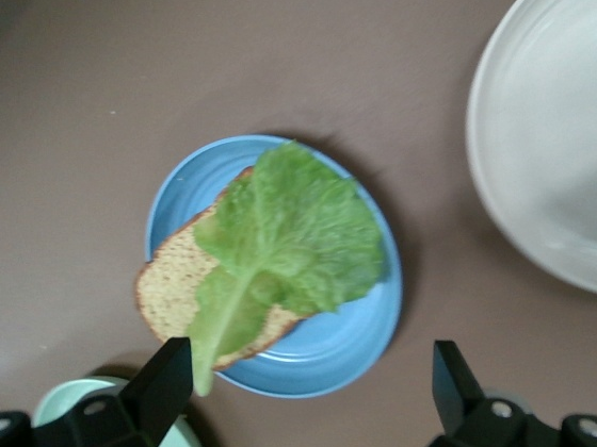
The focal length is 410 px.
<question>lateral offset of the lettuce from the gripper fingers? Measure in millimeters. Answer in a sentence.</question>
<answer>It's 20 millimeters to the left.</answer>
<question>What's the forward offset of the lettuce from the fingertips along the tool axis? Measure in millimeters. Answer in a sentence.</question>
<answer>The lettuce is 99 millimeters ahead.</answer>
